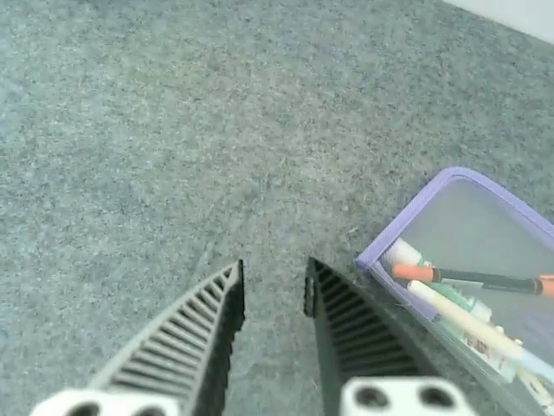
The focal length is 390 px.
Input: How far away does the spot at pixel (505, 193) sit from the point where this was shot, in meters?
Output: around 0.329 meters
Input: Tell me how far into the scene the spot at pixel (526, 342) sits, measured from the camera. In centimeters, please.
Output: around 28.3 centimeters
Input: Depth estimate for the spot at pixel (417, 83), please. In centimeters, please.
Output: around 36.1 centimeters
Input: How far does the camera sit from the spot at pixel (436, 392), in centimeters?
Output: around 7.3 centimeters
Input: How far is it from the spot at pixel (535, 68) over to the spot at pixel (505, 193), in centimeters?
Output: around 15.4 centimeters
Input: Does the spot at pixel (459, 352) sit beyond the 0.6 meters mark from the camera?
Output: no
